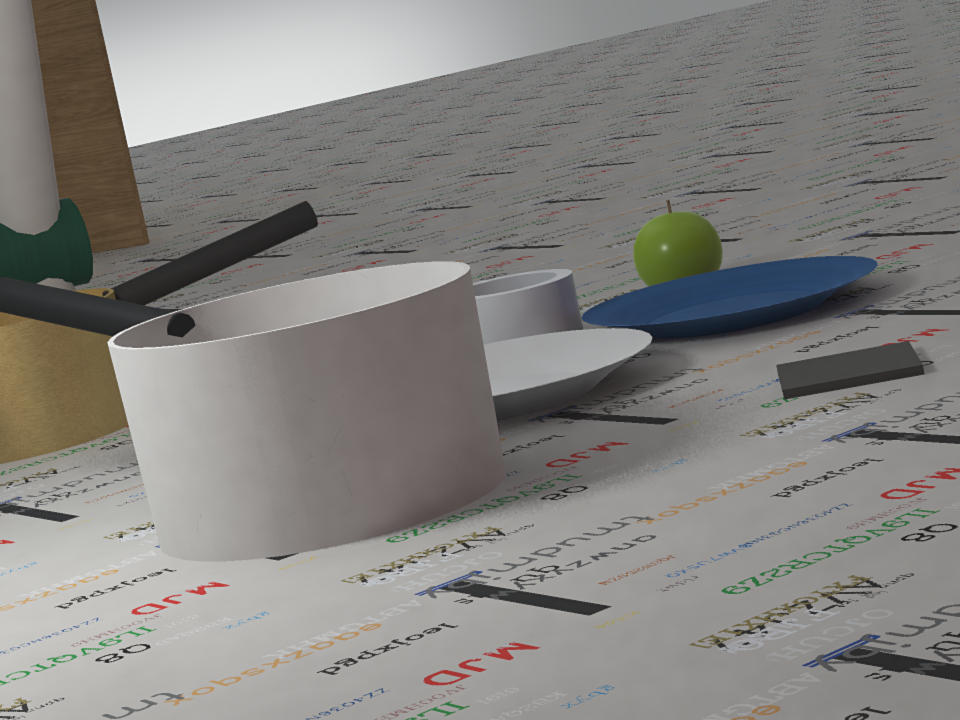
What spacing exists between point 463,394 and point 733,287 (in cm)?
53.3

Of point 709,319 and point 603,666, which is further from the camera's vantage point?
point 709,319

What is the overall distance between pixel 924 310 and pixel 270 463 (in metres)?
0.525

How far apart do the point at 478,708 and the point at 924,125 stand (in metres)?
1.927

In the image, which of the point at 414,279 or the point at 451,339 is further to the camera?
the point at 414,279

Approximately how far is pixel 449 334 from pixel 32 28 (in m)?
0.774

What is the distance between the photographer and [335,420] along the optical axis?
1189 mm

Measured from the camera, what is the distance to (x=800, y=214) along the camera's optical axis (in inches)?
84.02

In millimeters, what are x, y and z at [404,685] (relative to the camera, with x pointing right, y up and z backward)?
(-30, -129, -935)

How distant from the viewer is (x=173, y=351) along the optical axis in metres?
1.195

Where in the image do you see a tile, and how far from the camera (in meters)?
(849,370), 1.352 meters

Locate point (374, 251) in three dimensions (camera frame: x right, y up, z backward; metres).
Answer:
(-0.114, 0.117, -2.546)

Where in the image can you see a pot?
(298, 406)

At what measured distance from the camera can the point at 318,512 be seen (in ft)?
3.921

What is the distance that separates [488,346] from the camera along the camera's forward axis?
160.0 cm

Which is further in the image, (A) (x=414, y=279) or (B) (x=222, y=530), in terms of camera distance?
(A) (x=414, y=279)

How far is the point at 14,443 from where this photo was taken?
1.655 m

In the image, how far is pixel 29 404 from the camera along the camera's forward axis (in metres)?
1.653

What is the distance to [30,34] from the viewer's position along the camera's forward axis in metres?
1.869
